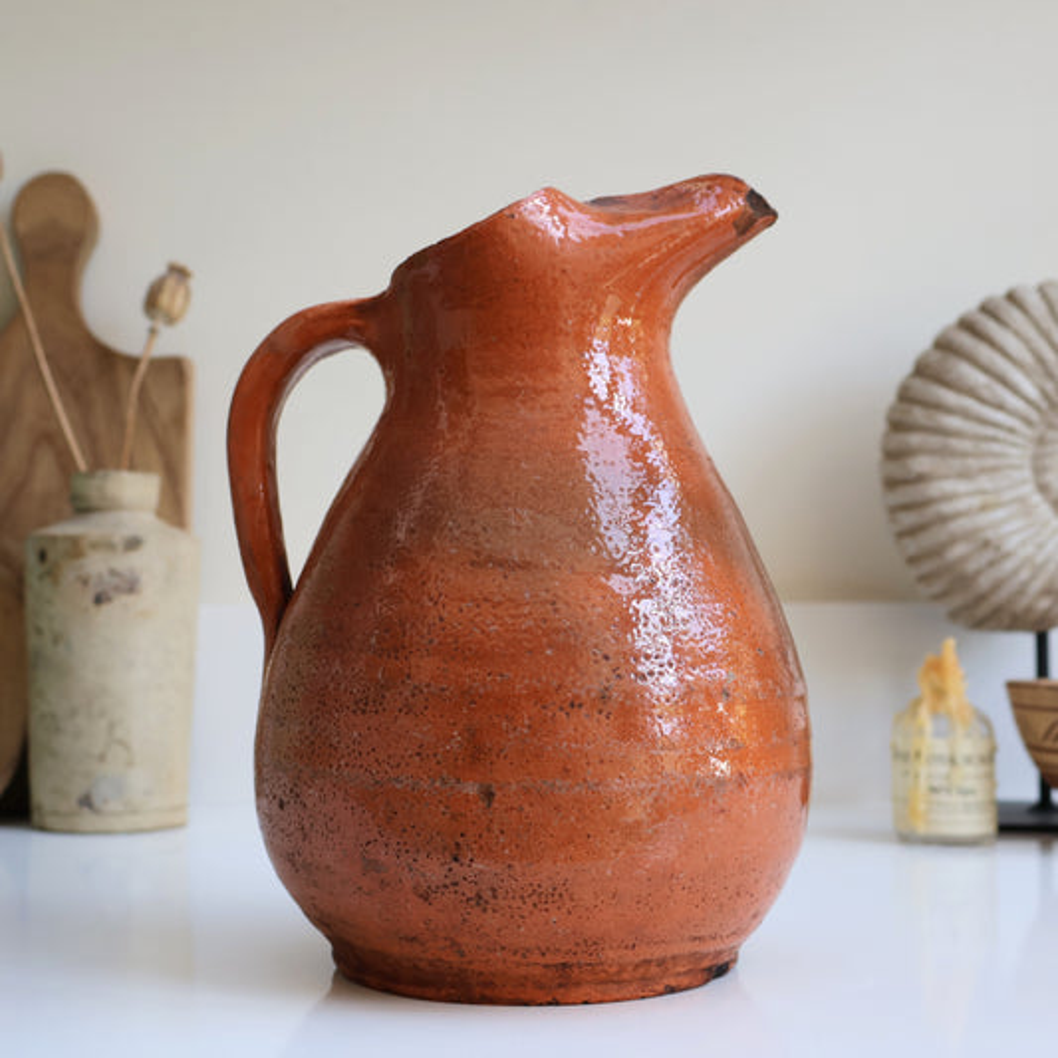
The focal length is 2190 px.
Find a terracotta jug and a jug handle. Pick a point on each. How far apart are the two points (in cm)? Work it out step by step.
Terracotta jug: pixel (527, 624), depth ≈ 64.0 cm
Jug handle: pixel (261, 443), depth ≈ 73.2 cm
Gap across the image ≈ 10.5 cm
Depth gap = 73.2 - 64.0 = 9.2 cm
Straight-line distance = sqrt(gap across the image^2 + depth gap^2) = sqrt(10.5^2 + 9.2^2) = 14.0 cm
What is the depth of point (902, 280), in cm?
127.0
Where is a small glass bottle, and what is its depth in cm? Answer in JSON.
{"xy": [943, 761], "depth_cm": 105.8}
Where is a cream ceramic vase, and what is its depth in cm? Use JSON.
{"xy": [110, 658], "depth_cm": 111.1}
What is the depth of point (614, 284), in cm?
67.9
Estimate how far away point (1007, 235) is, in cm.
127.5
